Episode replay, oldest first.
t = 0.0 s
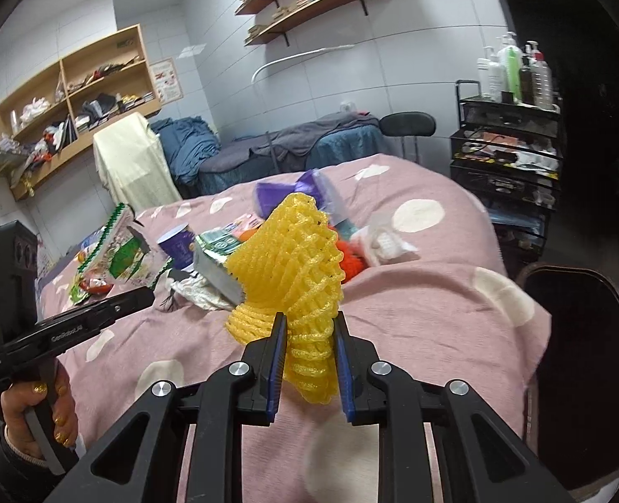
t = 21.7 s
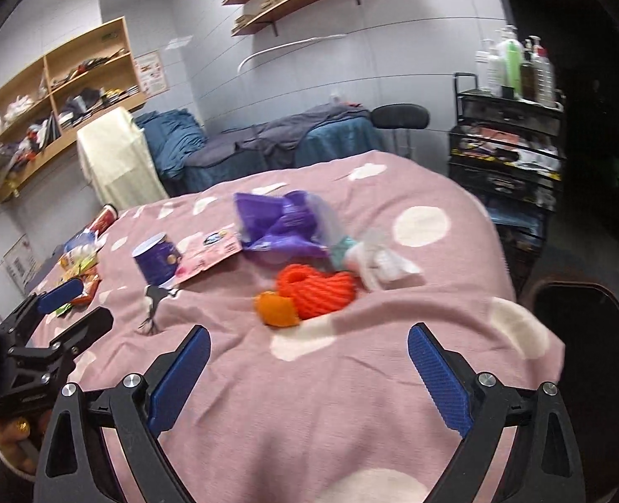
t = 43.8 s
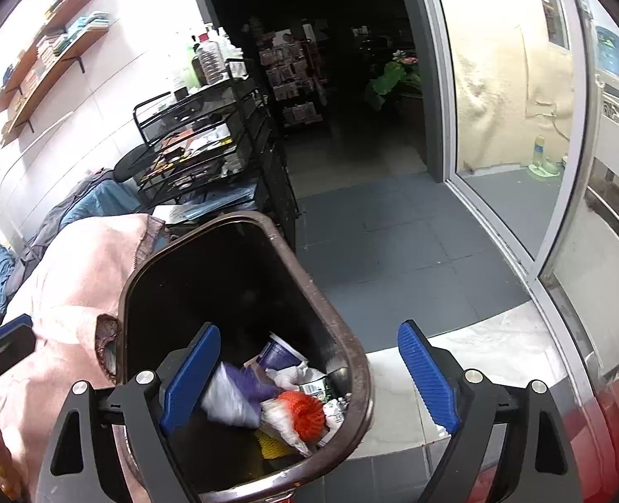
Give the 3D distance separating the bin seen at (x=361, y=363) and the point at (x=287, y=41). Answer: approx 3305 mm
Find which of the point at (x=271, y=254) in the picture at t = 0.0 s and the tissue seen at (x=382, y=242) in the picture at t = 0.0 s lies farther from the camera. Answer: The more distant is the tissue seen at (x=382, y=242) in the picture at t = 0.0 s.
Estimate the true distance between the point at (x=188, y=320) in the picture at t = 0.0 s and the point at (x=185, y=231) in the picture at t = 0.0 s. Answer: I get 166 mm.
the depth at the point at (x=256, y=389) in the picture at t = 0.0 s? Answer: 68 mm from the camera.
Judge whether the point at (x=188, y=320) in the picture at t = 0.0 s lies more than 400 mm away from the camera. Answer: No
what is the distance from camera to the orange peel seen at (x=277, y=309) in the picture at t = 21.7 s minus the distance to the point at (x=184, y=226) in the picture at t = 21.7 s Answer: -291 mm.
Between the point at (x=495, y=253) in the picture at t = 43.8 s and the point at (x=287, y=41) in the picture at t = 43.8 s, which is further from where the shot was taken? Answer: The point at (x=287, y=41) in the picture at t = 43.8 s, I'd say.
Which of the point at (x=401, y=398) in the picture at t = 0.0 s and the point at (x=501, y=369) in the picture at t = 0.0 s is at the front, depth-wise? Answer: Looks like the point at (x=401, y=398) in the picture at t = 0.0 s.
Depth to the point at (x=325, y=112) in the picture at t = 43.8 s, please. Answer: It's roughly 2903 mm from the lens.
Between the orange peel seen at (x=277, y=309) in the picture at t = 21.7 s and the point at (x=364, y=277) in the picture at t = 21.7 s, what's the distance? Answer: It comes to 86 mm.
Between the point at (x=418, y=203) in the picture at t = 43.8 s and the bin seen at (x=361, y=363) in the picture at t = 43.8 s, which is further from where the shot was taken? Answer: The point at (x=418, y=203) in the picture at t = 43.8 s, I'd say.
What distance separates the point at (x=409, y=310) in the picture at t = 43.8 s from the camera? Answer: It's roughly 857 mm from the lens.
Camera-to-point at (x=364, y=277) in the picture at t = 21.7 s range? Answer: About 234 mm from the camera.
